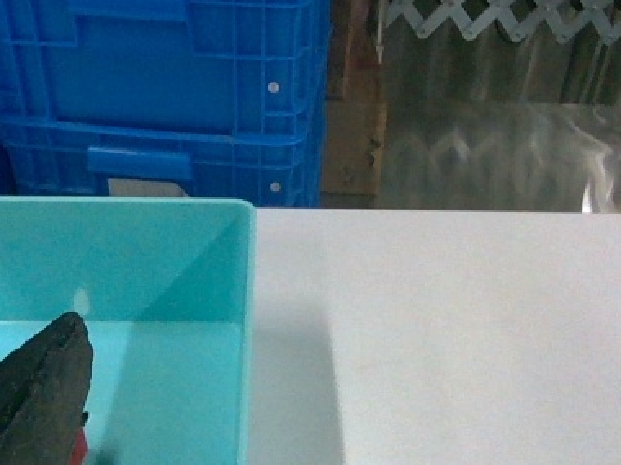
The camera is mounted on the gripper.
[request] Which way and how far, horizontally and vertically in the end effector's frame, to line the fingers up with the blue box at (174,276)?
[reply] Shift 3.8 in to the left and 8.0 in down.
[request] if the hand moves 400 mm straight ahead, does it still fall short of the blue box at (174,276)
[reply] nope
